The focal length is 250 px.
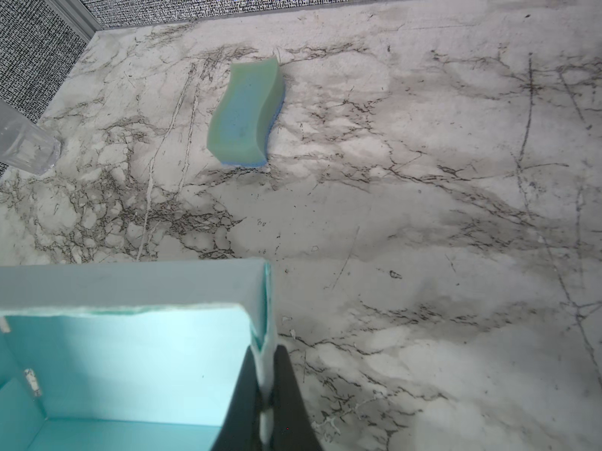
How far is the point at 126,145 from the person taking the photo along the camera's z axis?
33.0 centimetres

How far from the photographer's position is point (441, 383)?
17.9cm

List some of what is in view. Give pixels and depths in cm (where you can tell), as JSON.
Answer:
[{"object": "blue underside", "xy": [272, 121], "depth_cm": 27.0}, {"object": "clear ribbed tumbler", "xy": [4, 136]}]

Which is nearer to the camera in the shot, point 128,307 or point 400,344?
point 128,307

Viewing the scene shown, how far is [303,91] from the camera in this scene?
0.926 feet

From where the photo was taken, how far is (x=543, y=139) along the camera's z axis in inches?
8.36

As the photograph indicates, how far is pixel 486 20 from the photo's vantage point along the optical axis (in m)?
0.256

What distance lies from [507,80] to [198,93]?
0.332 metres

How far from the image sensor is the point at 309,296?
21.3cm

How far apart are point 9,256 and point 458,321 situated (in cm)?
54.5

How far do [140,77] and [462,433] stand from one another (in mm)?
537

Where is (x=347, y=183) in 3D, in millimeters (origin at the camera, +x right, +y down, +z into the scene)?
(40, -36, 236)

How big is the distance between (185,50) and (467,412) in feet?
1.635

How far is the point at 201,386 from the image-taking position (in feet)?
0.410

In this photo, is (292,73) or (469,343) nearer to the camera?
(469,343)

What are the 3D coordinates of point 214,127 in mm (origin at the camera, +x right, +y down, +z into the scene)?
(-92, -96, 253)

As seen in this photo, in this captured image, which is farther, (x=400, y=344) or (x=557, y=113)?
(x=557, y=113)

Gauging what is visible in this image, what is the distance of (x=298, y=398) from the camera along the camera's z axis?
0.070 meters
